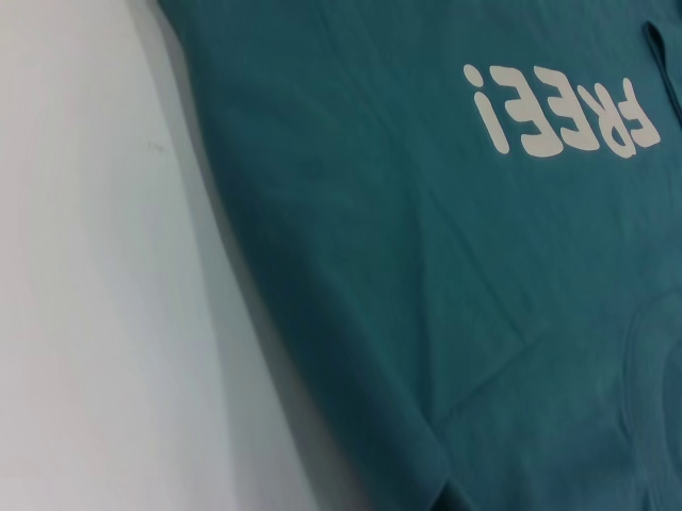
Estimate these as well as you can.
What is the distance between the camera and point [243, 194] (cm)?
Maybe 20.7 centimetres.
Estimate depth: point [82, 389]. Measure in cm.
Approximately 16.4 centimetres.
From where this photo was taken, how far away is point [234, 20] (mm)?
I'd say 230 millimetres.
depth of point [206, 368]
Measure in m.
Roughly 0.185 metres from the viewpoint.
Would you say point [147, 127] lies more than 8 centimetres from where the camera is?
yes
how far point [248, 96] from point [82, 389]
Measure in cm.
~11.0 centimetres
